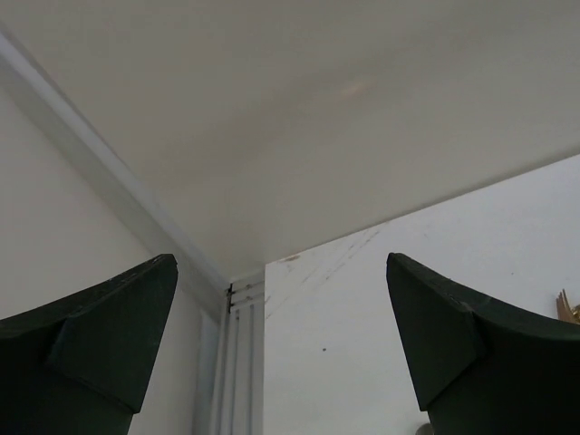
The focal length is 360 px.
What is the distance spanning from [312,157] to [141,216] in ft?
1.042

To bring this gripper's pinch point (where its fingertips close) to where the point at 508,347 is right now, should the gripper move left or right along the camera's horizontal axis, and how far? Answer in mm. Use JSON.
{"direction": "right", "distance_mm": 46}

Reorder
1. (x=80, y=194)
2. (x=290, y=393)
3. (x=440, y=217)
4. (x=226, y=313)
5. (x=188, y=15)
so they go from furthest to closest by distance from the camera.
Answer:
(x=226, y=313)
(x=440, y=217)
(x=80, y=194)
(x=290, y=393)
(x=188, y=15)

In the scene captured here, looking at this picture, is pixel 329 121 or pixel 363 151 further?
pixel 363 151

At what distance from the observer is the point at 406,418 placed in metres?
0.398

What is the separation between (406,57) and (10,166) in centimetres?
50.6

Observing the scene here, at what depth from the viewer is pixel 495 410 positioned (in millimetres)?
73

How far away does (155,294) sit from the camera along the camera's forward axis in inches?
5.09

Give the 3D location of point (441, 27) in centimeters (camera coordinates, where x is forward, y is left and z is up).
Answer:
(44.3, -18.8, 24.6)

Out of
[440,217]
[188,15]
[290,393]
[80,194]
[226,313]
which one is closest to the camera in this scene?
[188,15]

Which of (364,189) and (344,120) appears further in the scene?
(364,189)

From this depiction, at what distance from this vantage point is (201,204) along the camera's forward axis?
59.1cm

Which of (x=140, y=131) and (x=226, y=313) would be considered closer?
(x=140, y=131)

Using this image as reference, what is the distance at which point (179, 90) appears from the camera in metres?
0.466

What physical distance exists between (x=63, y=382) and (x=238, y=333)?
564mm

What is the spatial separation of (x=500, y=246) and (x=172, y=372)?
543 millimetres

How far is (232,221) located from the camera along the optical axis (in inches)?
24.44

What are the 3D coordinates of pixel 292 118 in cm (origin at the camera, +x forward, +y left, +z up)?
(50.6, 0.1, 14.9)

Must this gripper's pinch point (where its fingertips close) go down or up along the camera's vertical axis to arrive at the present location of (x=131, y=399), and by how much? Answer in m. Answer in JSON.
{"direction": "down", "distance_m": 0.039}

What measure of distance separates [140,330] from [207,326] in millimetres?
650

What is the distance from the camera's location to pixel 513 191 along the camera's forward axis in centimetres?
57.0

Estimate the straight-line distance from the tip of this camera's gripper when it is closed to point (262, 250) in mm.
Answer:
525

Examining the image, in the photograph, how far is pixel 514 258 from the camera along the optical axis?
48.5 centimetres

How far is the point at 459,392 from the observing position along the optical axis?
8.6 centimetres

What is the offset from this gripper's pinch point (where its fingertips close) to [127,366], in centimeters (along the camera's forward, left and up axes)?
(-4.2, 4.5, -2.8)

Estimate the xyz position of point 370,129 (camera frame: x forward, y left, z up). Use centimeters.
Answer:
(52.6, -11.5, 13.9)

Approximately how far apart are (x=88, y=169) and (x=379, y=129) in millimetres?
446
